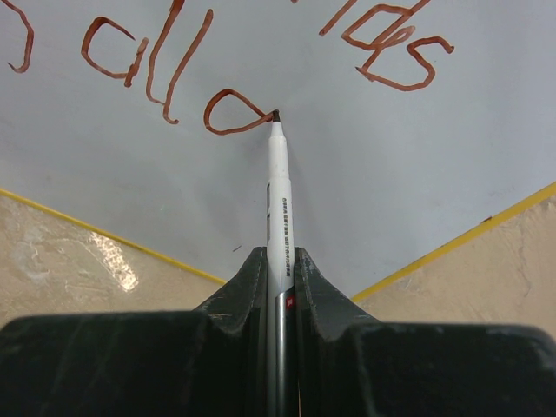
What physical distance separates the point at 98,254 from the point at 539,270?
1.468 ft

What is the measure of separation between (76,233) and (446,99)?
261mm

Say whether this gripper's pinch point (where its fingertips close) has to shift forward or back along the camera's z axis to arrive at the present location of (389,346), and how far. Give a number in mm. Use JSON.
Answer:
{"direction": "back", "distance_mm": 114}

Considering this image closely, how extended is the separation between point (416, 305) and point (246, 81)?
27.9cm

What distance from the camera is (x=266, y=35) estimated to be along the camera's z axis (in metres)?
0.14

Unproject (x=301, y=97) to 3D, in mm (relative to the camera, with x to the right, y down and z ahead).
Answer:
(8, -54, 160)

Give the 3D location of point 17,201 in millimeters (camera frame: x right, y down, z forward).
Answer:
(-194, -9, 245)

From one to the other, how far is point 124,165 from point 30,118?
0.06 metres

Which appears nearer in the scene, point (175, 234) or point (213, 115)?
point (213, 115)

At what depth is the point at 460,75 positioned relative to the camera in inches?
5.73

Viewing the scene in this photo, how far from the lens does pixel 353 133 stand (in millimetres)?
171

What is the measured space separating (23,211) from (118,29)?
0.555 feet

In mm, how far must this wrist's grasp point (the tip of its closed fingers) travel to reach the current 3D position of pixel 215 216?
103

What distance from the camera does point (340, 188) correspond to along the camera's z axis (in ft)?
0.65

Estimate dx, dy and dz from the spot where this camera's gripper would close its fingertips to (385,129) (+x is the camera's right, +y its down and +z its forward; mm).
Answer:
(51, -60, 19)

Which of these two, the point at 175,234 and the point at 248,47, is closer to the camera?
the point at 248,47

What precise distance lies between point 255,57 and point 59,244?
0.682 feet

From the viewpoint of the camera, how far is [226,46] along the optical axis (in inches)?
5.91

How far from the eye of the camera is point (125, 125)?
0.19 meters

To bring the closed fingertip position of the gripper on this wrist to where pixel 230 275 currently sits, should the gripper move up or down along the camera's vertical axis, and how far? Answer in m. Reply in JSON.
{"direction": "down", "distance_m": 0.034}

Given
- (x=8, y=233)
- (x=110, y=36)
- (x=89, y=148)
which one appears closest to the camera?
(x=110, y=36)

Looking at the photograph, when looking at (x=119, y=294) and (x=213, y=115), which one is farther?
(x=119, y=294)

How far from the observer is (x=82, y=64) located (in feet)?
0.55

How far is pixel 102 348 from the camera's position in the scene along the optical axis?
31mm

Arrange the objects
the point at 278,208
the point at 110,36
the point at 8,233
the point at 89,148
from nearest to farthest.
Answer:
1. the point at 278,208
2. the point at 110,36
3. the point at 89,148
4. the point at 8,233

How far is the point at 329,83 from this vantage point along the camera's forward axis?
15.3 cm

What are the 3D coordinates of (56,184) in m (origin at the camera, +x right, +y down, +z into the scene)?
(-0.160, -0.021, 0.238)
